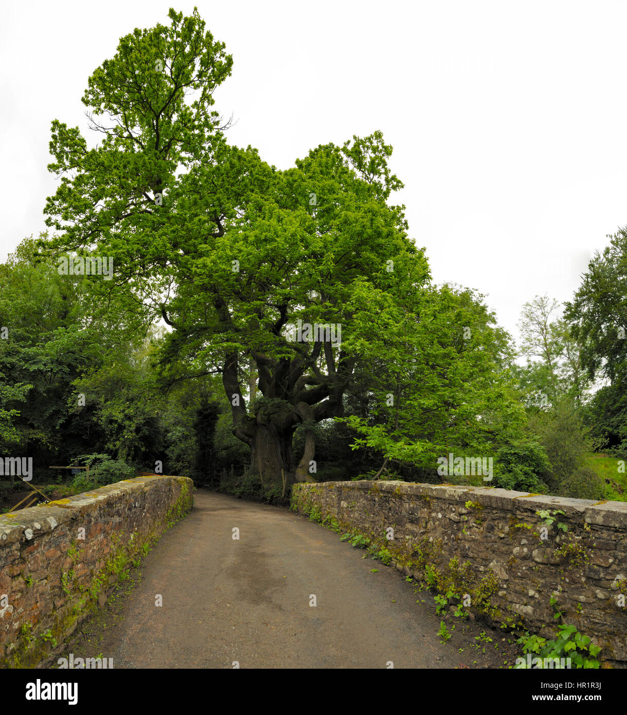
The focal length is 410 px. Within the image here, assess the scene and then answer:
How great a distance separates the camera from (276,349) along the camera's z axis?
1520 cm

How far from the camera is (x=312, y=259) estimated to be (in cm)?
1366

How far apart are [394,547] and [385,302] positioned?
630 centimetres

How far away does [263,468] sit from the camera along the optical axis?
19.4m

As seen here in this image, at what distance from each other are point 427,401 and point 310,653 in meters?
6.39

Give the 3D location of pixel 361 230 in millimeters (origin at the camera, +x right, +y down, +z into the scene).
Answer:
(1610, -4309, 13898)

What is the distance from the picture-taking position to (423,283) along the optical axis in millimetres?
14922

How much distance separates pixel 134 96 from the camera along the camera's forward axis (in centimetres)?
1557

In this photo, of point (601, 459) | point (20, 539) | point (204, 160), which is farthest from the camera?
point (601, 459)

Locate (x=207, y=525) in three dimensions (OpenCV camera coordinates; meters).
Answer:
(-2.73, 4.34, 10.60)

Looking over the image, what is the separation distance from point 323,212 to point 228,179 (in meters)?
4.42

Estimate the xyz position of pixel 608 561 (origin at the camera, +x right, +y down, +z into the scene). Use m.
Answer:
(2.31, 1.59, 3.21)

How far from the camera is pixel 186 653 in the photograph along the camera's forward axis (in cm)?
390

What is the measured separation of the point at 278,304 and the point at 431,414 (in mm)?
7314

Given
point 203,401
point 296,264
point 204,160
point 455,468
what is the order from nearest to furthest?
1. point 455,468
2. point 296,264
3. point 204,160
4. point 203,401

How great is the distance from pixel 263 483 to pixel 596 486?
44.7 ft

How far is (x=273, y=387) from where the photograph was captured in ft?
63.4

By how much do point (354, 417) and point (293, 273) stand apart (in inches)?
248

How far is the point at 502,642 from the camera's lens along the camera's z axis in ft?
13.0

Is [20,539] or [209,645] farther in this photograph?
[209,645]

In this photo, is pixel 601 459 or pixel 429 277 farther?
pixel 601 459

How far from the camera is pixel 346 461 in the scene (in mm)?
19328

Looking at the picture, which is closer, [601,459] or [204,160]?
[204,160]
